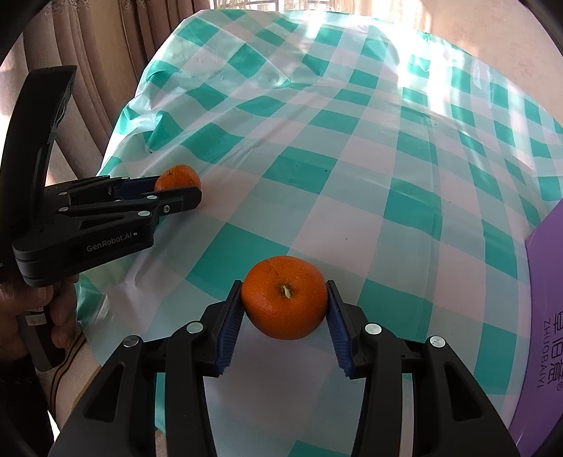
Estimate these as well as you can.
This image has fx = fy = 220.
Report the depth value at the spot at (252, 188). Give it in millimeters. 193 millimeters.
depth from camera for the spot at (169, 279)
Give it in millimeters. 146 millimeters.
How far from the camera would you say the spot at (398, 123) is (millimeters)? 264 millimeters.
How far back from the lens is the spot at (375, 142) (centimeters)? 23.1 centimeters.
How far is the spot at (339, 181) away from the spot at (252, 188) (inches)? 3.1 inches.
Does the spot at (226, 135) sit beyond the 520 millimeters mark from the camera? No.
